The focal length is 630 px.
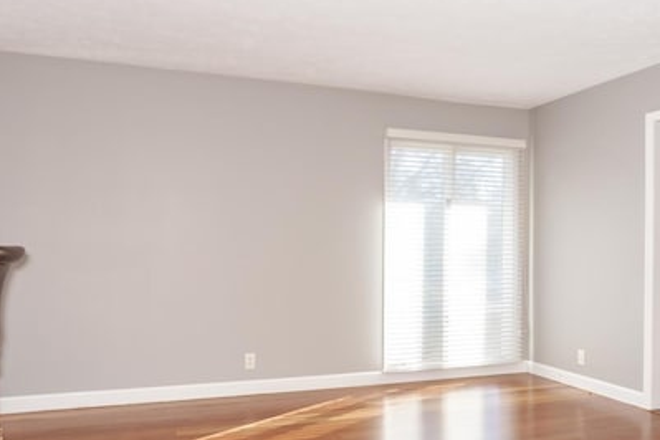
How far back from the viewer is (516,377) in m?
5.68

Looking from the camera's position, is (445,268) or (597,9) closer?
(597,9)

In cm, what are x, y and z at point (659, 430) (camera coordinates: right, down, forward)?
(217, 139, 388)

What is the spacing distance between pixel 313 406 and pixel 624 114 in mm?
3347

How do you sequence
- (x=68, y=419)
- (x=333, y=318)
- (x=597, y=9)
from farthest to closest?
(x=333, y=318) > (x=68, y=419) > (x=597, y=9)

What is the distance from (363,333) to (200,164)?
76.6 inches

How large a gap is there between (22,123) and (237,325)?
2.13 m

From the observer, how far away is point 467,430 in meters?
3.98

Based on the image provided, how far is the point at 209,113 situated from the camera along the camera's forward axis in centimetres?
520

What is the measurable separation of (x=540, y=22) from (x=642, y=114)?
4.77 ft

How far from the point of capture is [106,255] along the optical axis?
4.94 metres

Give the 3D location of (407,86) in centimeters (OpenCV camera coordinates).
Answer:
(67, -112, 538)

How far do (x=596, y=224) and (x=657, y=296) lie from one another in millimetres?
882

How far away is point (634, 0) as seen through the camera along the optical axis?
11.3 ft

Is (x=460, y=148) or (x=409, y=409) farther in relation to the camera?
(x=460, y=148)

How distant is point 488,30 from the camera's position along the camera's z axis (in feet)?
13.1

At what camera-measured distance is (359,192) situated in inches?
216

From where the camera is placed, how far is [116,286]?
493 centimetres

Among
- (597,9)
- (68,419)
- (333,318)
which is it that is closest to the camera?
(597,9)

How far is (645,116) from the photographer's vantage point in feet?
15.2

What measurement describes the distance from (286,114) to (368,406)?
2.47 metres

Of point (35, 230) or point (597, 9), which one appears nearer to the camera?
point (597, 9)

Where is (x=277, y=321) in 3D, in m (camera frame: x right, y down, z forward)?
(-0.43, 0.85, 5.23)
